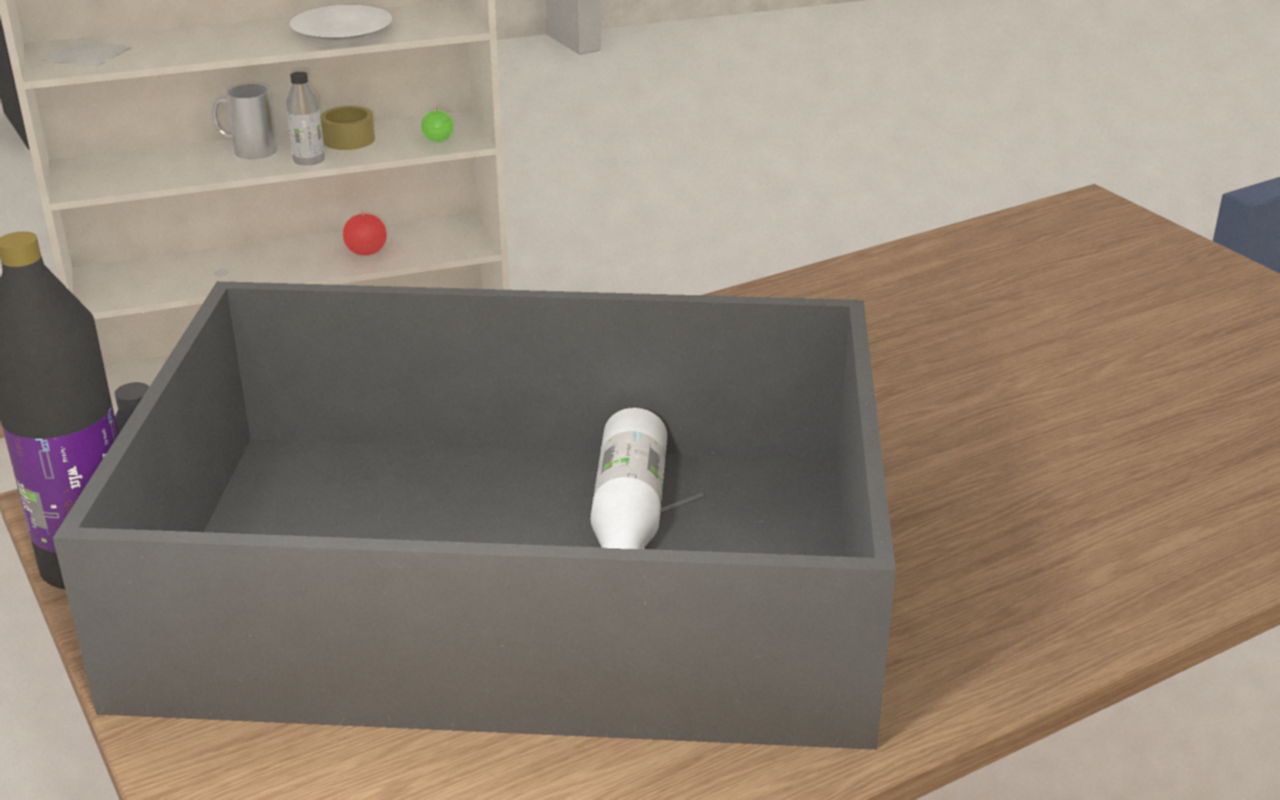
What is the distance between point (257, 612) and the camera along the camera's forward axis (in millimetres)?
1151

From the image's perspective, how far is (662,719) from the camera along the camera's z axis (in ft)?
3.873

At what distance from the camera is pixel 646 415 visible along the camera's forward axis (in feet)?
4.822

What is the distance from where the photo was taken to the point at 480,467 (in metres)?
1.500

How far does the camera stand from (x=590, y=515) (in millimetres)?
1433

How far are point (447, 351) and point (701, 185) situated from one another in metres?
2.382

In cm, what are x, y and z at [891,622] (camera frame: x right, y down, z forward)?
(20.9, 18.5, 130.9)

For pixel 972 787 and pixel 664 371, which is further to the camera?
pixel 972 787

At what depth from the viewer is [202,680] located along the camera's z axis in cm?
119.0

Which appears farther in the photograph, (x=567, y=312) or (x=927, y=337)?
(x=927, y=337)

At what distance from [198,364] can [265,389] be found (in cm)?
13.1

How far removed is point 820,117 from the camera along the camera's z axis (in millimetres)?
4159

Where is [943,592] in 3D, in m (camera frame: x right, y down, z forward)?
(0.259, 0.164, 1.342)

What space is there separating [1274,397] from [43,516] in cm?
119.0

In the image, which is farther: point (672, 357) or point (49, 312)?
point (672, 357)

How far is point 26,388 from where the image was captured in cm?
124.0

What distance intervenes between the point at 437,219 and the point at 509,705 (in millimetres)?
2023
